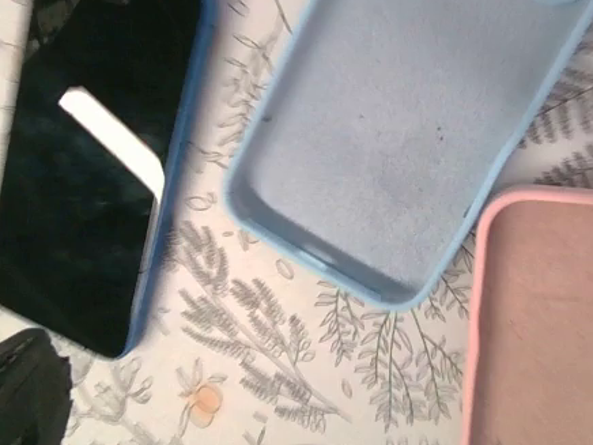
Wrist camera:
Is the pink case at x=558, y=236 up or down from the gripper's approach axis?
down
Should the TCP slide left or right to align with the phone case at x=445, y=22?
right
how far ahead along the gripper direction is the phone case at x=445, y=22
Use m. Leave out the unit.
0.109
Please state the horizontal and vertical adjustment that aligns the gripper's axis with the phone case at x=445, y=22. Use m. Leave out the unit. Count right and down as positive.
[+0.029, -0.030]
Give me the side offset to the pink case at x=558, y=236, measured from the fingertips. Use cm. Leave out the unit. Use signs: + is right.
+6.4
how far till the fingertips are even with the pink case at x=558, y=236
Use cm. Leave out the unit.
7.9
